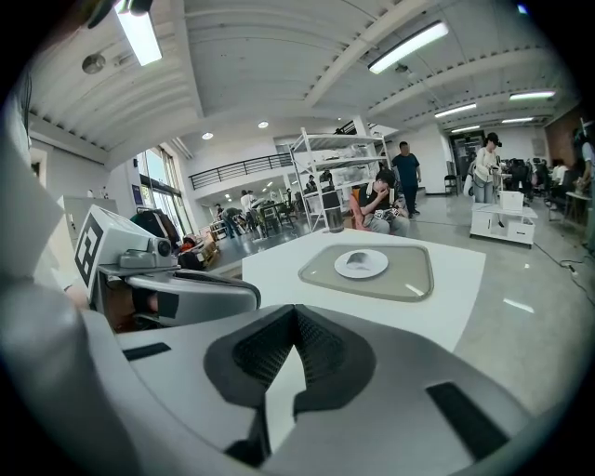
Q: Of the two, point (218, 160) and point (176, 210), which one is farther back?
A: Point (218, 160).
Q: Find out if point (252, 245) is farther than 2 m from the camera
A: Yes.
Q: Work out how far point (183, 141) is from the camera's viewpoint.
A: 4.80 m.
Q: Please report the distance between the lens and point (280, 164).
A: 6.60 m.
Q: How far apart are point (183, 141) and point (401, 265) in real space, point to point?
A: 8.47 m.
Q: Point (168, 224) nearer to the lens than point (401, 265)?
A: No.
